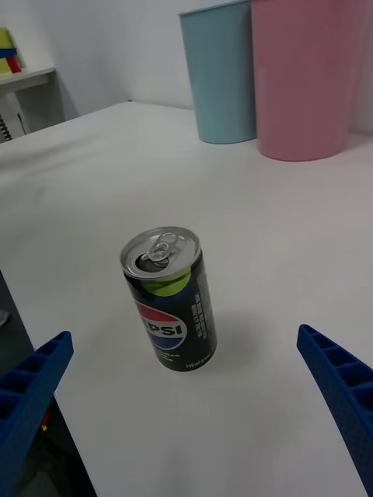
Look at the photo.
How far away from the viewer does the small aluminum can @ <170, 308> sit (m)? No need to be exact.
0.19 m
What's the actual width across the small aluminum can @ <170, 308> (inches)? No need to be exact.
2 in
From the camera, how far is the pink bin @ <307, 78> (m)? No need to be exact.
0.42 m
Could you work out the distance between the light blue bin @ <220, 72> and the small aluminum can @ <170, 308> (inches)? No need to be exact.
19 in
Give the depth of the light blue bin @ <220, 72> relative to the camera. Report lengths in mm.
526 mm
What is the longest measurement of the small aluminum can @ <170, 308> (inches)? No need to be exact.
4 in
